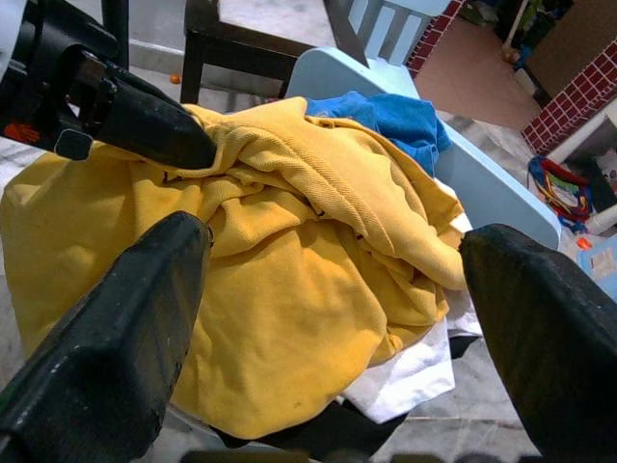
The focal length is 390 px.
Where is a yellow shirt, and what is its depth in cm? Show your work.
Pixel: (289, 289)
Edge pixels: (204, 168), (295, 425)
Size in pixels = sqrt((295 - 204)**2 + (425 - 168)**2) = 273 px
True size ~ 14.9 cm
Depth = focal length * true size / size in pixels = 390 * 14.9 / 273 = 21.3 cm
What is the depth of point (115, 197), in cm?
21.0
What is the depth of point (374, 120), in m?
0.383
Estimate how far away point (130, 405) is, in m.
0.063
